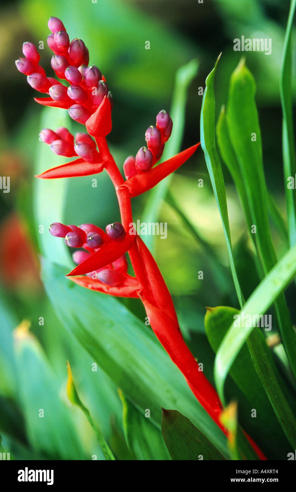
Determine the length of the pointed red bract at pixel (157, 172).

4.9 centimetres

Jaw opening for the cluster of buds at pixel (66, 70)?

5.3 centimetres

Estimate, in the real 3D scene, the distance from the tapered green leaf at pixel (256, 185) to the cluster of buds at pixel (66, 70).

14.2 centimetres

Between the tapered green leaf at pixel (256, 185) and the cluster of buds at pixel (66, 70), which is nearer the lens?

the cluster of buds

